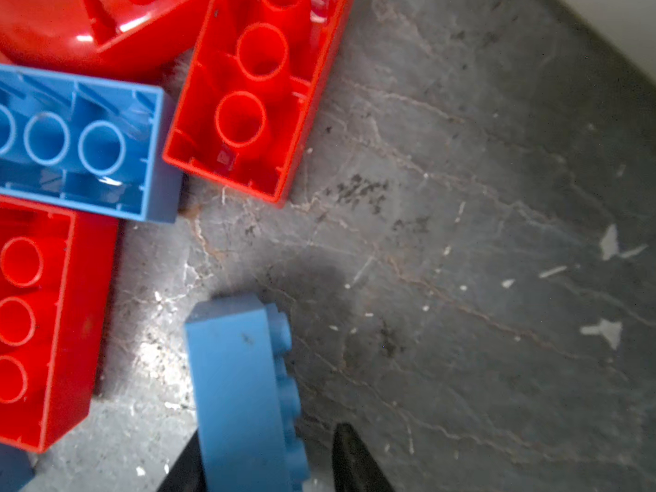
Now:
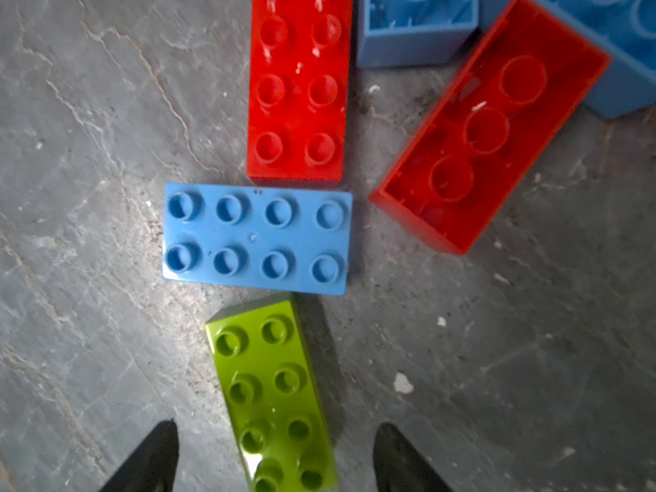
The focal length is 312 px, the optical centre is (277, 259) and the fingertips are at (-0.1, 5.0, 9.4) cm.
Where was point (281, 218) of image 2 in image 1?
out of view
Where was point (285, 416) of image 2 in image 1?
out of view
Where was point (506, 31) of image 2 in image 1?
out of view
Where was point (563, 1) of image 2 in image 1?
[13, 180]
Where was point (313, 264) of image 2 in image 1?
out of view
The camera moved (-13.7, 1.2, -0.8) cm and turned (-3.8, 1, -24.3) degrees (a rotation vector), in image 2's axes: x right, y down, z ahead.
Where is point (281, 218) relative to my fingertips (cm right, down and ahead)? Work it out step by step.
Match in image 1: out of view, so can't triangulate
Depth ≈ 10.2 cm
Right of the camera = (x - centre x) × depth / focal length = (281 - 277) × 10.2 / 312 = 0.1 cm
Down from the camera = (y - centre y) × depth / focal length = (218 - 259) × 10.2 / 312 = -1.3 cm
Offset = (right, down, depth) - fingertips = (0.1, -1.3, 10.2) - (-0.1, 5.0, 9.4) = (0.2, -6.3, 0.8) cm
Is that point where the fingertips would close? no
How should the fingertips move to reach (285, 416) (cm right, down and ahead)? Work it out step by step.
Match in image 1: out of view, so can't triangulate
Depth ≈ 10.7 cm
Right of the camera ≈ 0.3 cm
Down from the camera ≈ 5.1 cm
Offset = (right, down, depth) - fingertips = (0.3, 5.1, 10.7) - (-0.1, 5.0, 9.4) = (0.4, 0.1, 1.3) cm
Is that point where the fingertips would close? maybe
